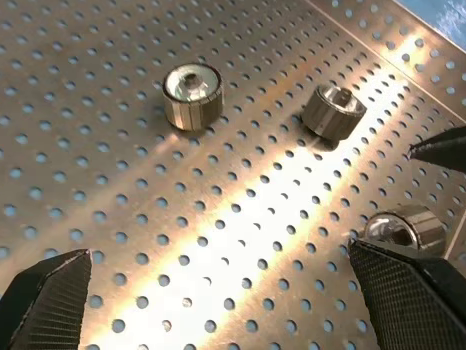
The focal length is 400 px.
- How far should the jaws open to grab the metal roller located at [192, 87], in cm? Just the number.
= 4.0
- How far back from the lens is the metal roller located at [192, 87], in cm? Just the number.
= 27.1
